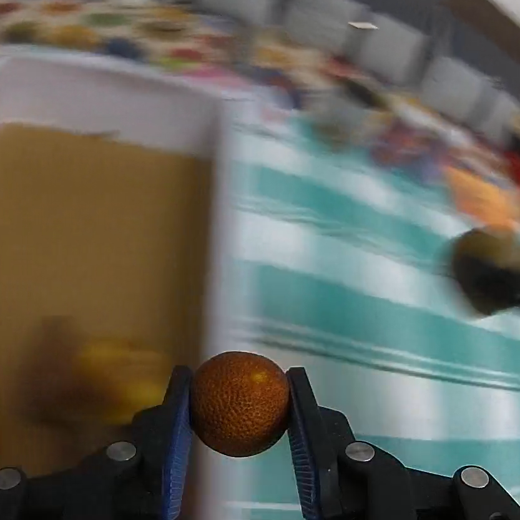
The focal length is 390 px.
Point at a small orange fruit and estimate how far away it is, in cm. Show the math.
Position in the image: (240, 399)
Edges: (191, 402), (288, 406)
Apparent size = √((288 - 191)² + (406 - 402)²) = 97 px
Actual size ≈ 2.9 cm
Depth = focal length × actual size / apparent size = 390 × 2.9 / 97 = 11.7 cm
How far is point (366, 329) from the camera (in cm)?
41.7
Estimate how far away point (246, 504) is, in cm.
27.3
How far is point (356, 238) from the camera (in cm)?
50.3
